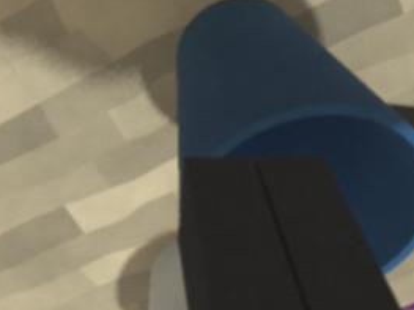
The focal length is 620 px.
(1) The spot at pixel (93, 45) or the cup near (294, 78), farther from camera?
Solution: spot at pixel (93, 45)
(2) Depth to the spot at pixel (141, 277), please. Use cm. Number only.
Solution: 31.9
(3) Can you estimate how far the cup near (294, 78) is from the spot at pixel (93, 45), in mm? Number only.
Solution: 100
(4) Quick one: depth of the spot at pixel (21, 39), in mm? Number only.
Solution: 233
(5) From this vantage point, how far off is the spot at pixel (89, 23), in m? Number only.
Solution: 0.233
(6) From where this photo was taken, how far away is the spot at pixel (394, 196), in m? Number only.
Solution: 0.194
